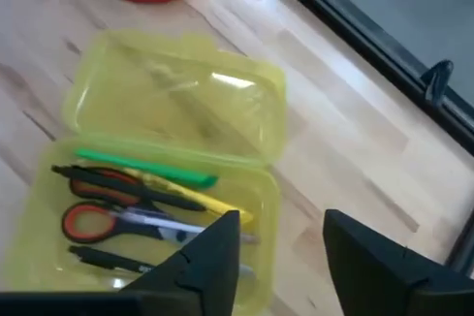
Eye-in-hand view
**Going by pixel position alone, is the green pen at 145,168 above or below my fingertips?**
In the frame, the green pen at 145,168 is above the fingertips.

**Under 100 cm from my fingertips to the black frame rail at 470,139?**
yes

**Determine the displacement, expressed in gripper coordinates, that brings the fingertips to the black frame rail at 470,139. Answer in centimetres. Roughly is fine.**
Move the gripper 27 cm to the right, 5 cm down and 32 cm forward.

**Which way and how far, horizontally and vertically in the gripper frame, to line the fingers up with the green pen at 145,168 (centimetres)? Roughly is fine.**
The alignment correction needed for the green pen at 145,168 in the gripper frame is 12 cm to the left and 5 cm down.

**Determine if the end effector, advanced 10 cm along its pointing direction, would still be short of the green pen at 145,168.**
yes

